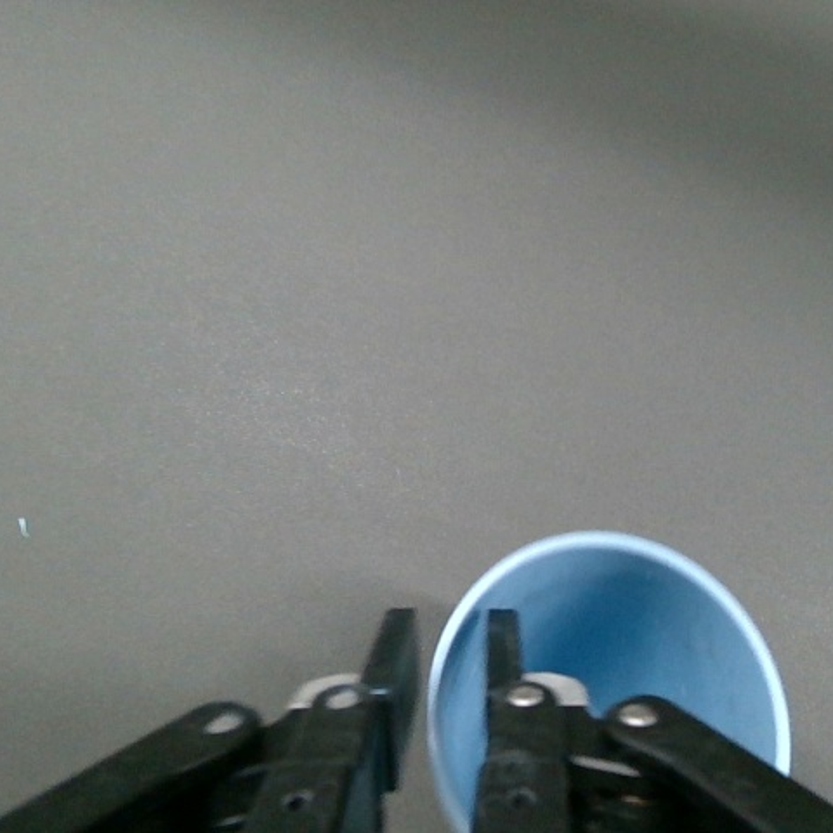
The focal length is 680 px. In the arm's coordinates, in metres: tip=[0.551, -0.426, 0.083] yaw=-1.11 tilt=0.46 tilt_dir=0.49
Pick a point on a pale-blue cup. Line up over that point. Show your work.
Pale-blue cup: pixel (629, 644)
Where the gripper would land: (452, 678)
Error right in the image ≈ 0.049 m
Error up in the image ≈ 0.009 m
Image right, in the arm's axes = (cos(yaw), sin(yaw)) = (cos(-1.11), sin(-1.11)) = (0.445, -0.896)
Image up, in the arm's axes = (-sin(yaw), cos(yaw)) = (0.896, 0.445)
Move = error right * image right + error up * image up = 0.049 * (0.445, -0.896) + 0.009 * (0.896, 0.445) = (0.030, -0.040) m
New position = tip + move = (0.551, -0.426) + (0.030, -0.040) = (0.581, -0.466) m
Length of the move = sqrt(0.030^2 + (-0.040)^2) = 0.050 m
Lined up to begin with (within 0.02 m)? 0.050 >= 0.02, so no
